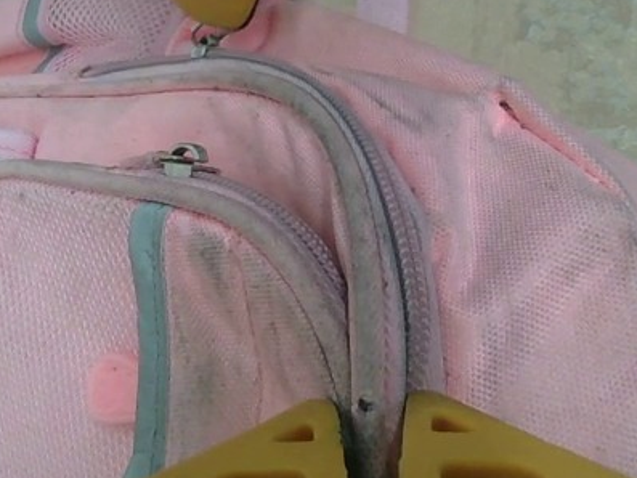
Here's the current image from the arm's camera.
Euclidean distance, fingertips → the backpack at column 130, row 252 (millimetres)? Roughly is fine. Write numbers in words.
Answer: seventy-one millimetres
